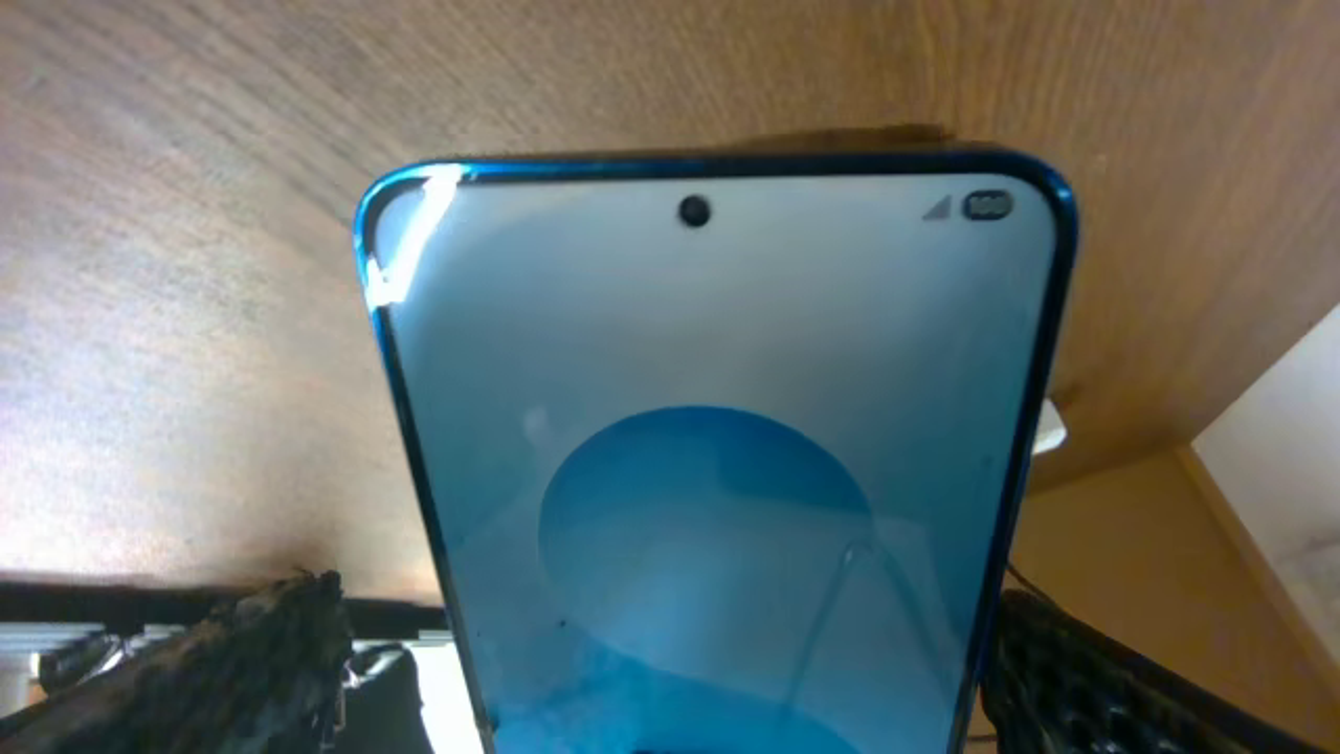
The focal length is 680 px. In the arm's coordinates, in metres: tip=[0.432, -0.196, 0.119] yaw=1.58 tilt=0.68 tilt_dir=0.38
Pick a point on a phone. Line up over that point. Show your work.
Phone: pixel (719, 346)
Going straight down, the gripper lands at: (655, 586)
Error right in the picture ≈ 0.012 m
Error up in the picture ≈ 0.033 m
Picture right, in the arm's axes = (cos(yaw), sin(yaw)) = (cos(1.58), sin(1.58)) = (-0.009, 1.000)
Picture up, in the arm's axes = (-sin(yaw), cos(yaw)) = (-1.000, -0.009)
Move = error right × picture right + error up × picture up = 0.012 × (-0.009, 1.000) + 0.033 × (-1.000, -0.009) = (-0.033, 0.012) m
Goal = tip + move = (0.432, -0.196) + (-0.033, 0.012) = (0.399, -0.184) m
Distance to move = √((-0.033)² + 0.012²) = 0.035 m
Lined up to begin with (within 0.02 m)? 0.035 ≥ 0.02, so no
